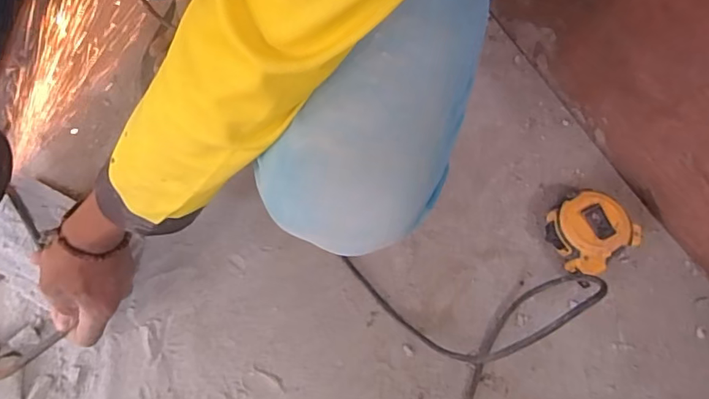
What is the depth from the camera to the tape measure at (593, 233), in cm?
51.1
